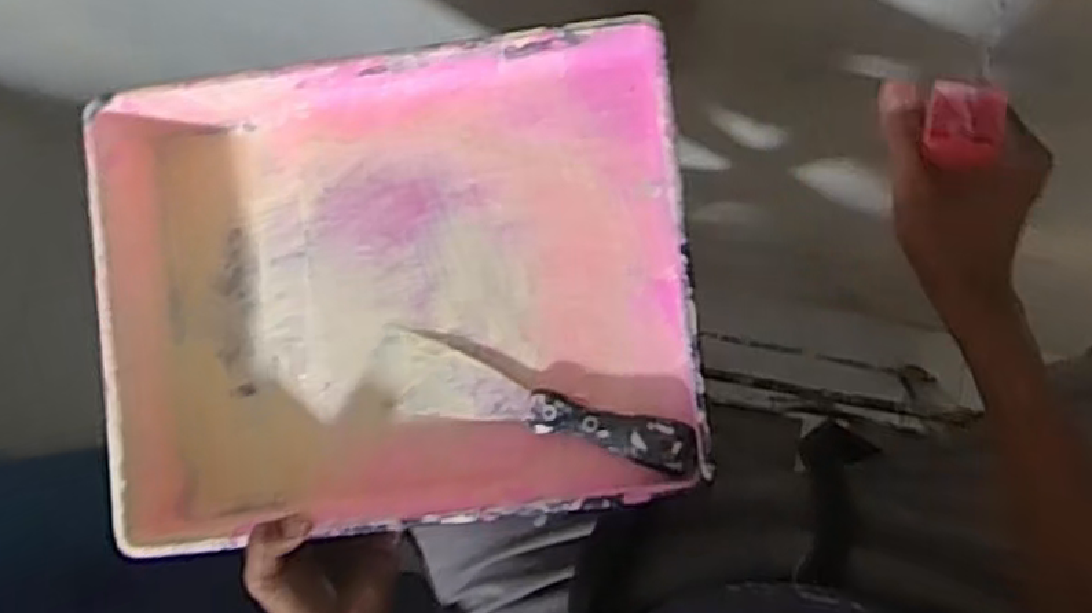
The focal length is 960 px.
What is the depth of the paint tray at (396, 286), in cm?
60.4
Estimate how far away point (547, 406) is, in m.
0.558
